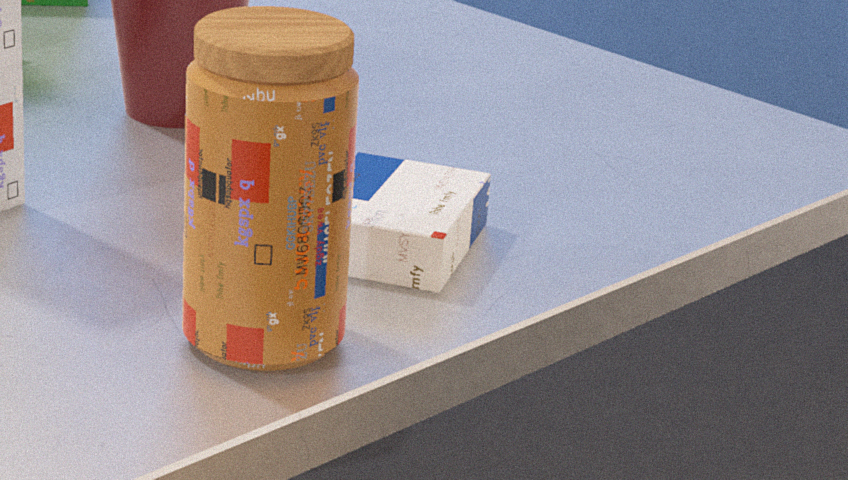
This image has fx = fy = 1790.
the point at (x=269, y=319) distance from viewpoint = 745 millimetres
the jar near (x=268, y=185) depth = 721 millimetres
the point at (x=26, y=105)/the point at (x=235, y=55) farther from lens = the point at (x=26, y=105)
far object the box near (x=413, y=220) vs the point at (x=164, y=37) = the point at (x=164, y=37)
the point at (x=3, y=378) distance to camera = 739 millimetres
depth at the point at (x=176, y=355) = 768 millimetres
